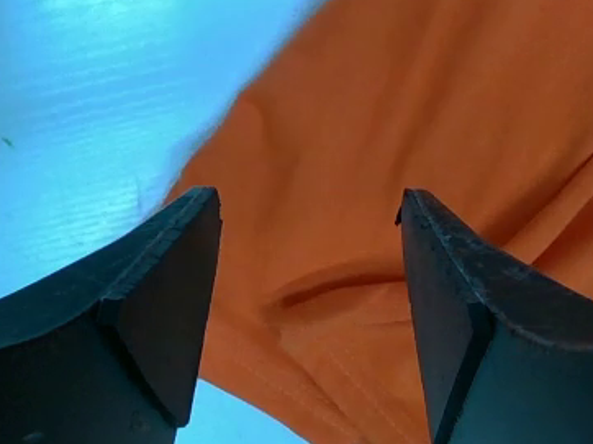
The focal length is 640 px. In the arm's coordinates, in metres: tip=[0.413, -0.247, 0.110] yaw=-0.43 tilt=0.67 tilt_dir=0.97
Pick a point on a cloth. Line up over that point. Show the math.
Cloth: pixel (588, 41)
Going straight down, the gripper lands at: (286, 118)
Offset right in the picture ≈ 0.112 m
Offset up in the picture ≈ 0.026 m
Picture right, in the arm's axes = (cos(yaw), sin(yaw)) = (cos(-0.43), sin(-0.43)) = (0.909, -0.417)
Picture up, in the arm's axes = (-sin(yaw), cos(yaw)) = (0.417, 0.909)
Move = offset right × picture right + offset up × picture up = 0.112 × (0.909, -0.417) + 0.026 × (0.417, 0.909) = (0.113, -0.023) m
New position = tip + move = (0.413, -0.247) + (0.113, -0.023) = (0.526, -0.270) m
Length of the move = √(0.113² + (-0.023)²) = 0.115 m
Lined up before the move (within 0.02 m)? 0.115 ≥ 0.02, so no
